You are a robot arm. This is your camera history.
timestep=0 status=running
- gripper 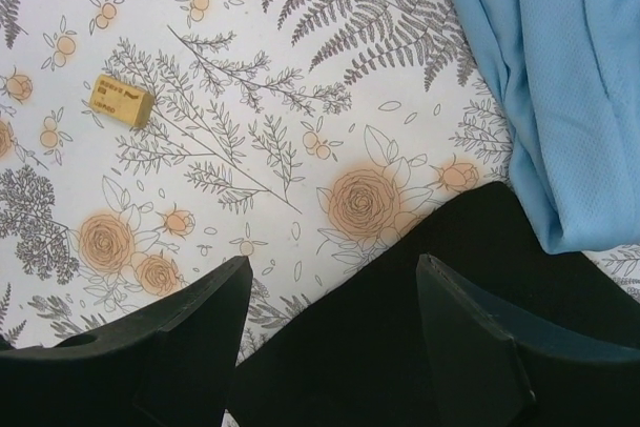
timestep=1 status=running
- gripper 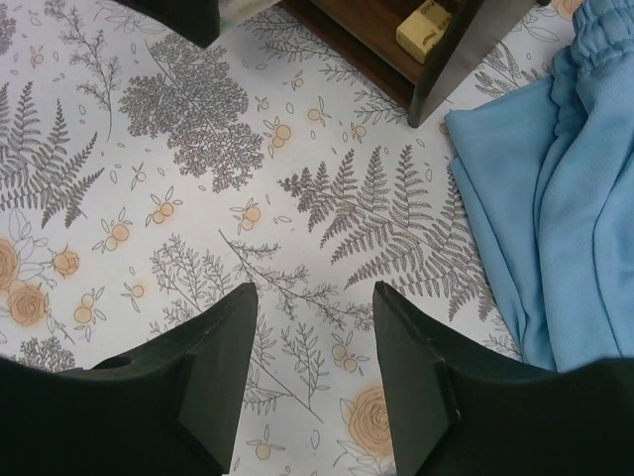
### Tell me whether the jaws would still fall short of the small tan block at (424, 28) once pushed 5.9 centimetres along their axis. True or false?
True

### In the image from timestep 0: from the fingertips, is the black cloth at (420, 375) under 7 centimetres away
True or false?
False

